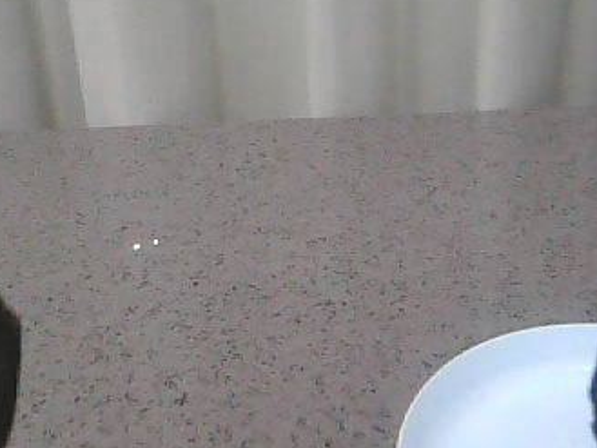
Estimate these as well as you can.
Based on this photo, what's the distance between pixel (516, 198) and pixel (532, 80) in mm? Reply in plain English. About 161 mm.
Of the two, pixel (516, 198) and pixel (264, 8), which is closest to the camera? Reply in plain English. That's pixel (516, 198).
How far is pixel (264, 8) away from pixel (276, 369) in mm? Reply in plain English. Around 334 mm, point to point.
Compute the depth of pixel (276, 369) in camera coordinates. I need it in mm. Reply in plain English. Estimated at 442 mm.
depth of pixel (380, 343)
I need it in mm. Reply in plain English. That's 454 mm.
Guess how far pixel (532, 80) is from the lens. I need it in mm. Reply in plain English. The camera is 694 mm from pixel (532, 80).
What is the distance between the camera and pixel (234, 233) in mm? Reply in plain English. It's roughly 557 mm from the lens.
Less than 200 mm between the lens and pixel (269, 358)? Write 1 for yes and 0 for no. 0
